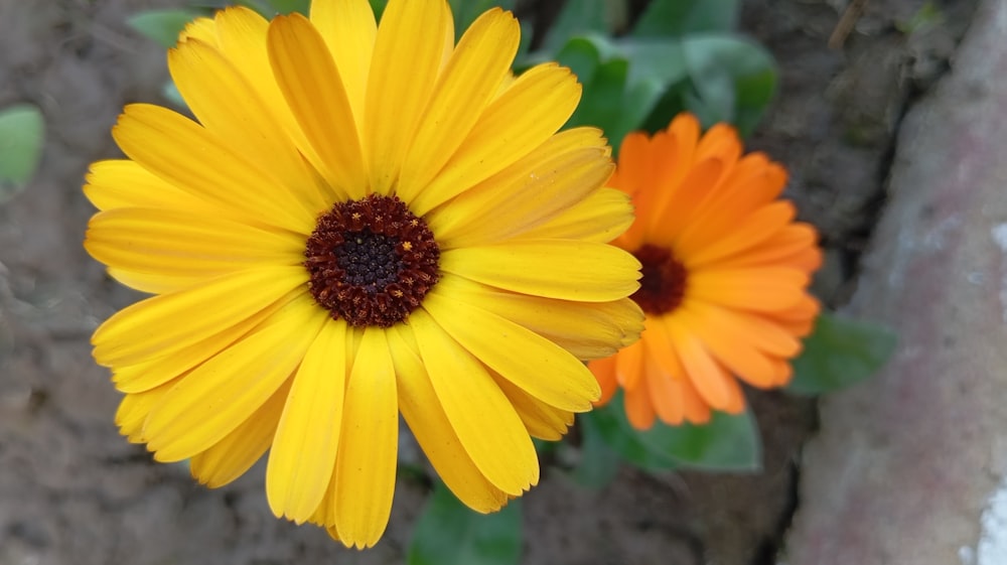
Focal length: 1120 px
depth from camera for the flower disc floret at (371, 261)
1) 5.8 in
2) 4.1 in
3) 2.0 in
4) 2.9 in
1) 5.8 in
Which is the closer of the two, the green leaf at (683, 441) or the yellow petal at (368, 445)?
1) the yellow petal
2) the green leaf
1) the yellow petal
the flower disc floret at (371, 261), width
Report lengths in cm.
1.7 cm
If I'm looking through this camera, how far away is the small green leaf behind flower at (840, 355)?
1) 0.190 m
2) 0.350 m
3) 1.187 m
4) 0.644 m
1) 0.190 m
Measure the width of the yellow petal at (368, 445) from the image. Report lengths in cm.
0.7 cm
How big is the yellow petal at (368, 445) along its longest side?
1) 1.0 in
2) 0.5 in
1) 1.0 in
